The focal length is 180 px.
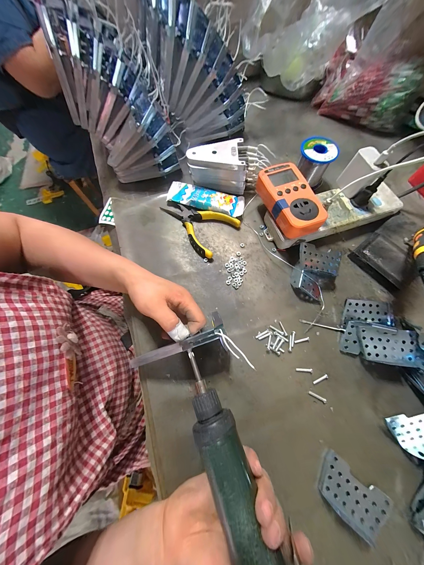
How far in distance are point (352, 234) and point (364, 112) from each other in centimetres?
31.3

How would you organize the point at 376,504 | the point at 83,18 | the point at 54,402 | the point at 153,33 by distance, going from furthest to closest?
the point at 153,33 > the point at 83,18 > the point at 376,504 > the point at 54,402

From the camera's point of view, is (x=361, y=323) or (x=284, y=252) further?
(x=284, y=252)

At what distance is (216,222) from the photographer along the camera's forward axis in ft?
1.145

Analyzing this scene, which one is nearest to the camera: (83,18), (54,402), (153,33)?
(54,402)

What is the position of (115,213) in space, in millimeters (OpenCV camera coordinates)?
(-188, -135, 352)

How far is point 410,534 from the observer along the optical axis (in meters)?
0.198

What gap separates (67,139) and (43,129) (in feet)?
0.287

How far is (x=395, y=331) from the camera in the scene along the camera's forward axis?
9.86 inches

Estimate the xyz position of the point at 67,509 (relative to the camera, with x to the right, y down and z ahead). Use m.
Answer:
(-0.120, 0.188, 0.149)

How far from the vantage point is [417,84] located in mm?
340

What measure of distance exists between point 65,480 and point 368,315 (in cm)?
40.2

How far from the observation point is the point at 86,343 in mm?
248

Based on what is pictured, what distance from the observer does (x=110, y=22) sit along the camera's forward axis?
0.966 feet

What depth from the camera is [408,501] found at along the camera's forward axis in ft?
0.681

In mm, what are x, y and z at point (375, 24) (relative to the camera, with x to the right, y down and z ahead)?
(304, -481, 335)

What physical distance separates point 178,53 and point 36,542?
59.7 centimetres

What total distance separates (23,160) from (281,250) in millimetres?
2300

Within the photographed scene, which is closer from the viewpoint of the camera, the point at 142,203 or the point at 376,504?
the point at 376,504

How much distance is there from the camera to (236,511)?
14.7 centimetres

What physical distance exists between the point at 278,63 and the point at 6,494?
67.2 cm

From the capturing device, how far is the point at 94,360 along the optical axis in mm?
247
